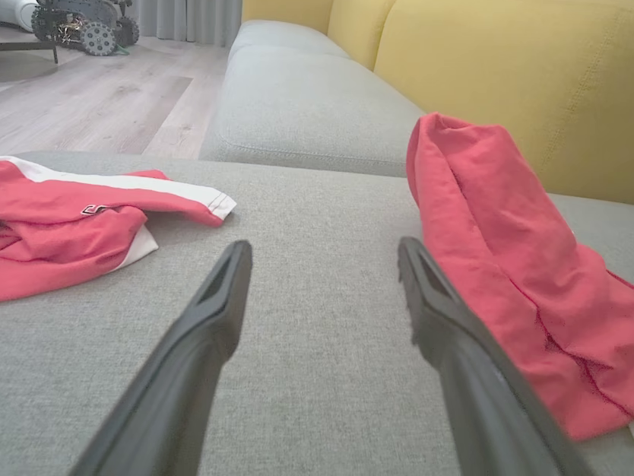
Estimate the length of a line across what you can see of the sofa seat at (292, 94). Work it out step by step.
Real span ≈ 51.1 cm
Edge pixels: (222, 89), (415, 105)
Span in the image = sqrt((415 - 222)^2 + (105 - 89)^2) = 194 px
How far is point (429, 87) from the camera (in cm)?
109.1
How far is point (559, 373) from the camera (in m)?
0.215
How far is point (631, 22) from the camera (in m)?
0.582
